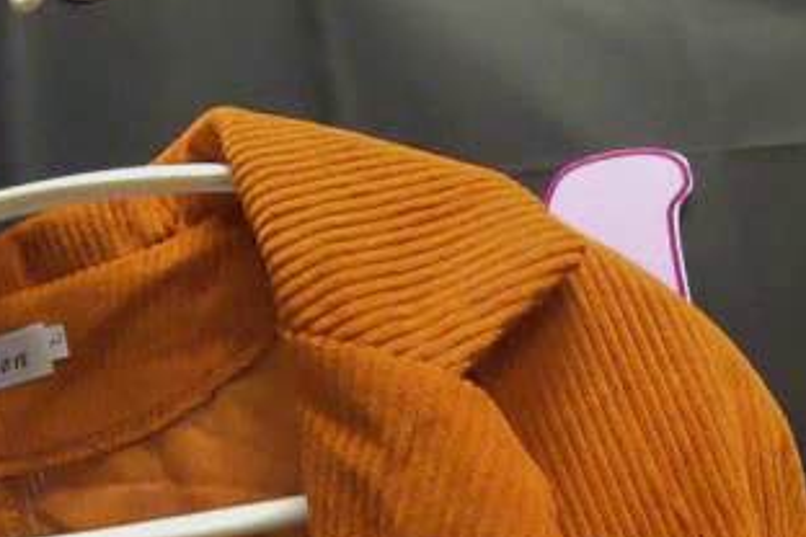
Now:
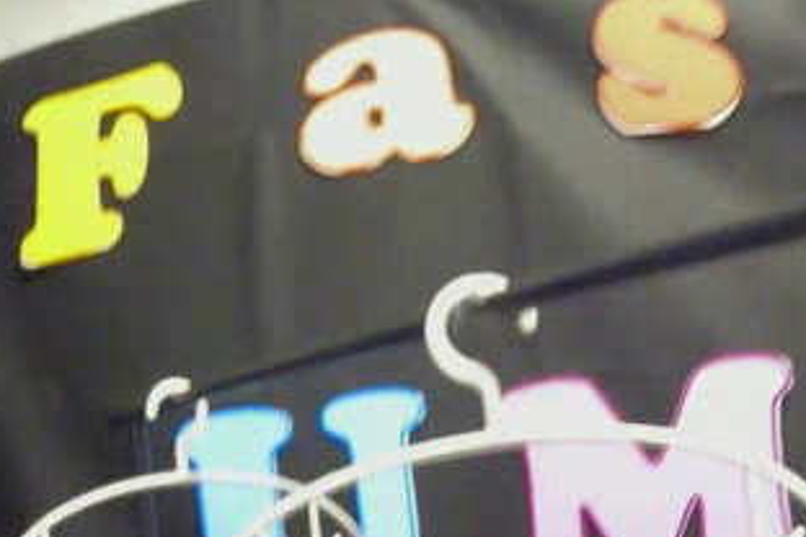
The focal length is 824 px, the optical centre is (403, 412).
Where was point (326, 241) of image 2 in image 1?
[85, 73]
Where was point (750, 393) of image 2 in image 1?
[636, 200]
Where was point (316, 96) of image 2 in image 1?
out of view
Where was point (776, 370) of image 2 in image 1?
[668, 170]
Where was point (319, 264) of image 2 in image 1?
[76, 100]
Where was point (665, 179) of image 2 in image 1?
out of view
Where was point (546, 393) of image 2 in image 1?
hidden
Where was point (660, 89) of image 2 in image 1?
out of view
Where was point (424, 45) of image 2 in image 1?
out of view
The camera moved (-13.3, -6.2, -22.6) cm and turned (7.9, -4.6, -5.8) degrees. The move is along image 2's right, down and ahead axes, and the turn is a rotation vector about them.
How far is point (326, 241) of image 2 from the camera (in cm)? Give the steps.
Match in image 1: (85, 73)
Lens distortion: too large to triangulate
Depth ≈ 101.9 cm
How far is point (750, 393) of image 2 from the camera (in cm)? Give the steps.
Match in image 1: (636, 200)
Lens distortion: too large to triangulate
Depth ≈ 88.5 cm
